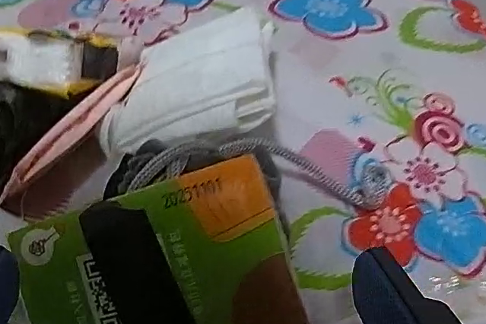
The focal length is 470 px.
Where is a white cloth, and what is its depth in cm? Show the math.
Position in the image: (208, 82)
Endpoints: (100, 128), (269, 59)
Size in the image = sqrt((269 - 100)^2 + (128 - 59)^2) = 183 px
Actual size ≈ 7.6 cm
Depth = focal length * actual size / size in the image = 470 * 7.6 / 183 = 19.5 cm
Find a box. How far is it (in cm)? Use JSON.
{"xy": [216, 223], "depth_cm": 11.4}
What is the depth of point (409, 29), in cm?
27.7
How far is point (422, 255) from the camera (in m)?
0.153
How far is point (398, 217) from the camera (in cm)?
16.8
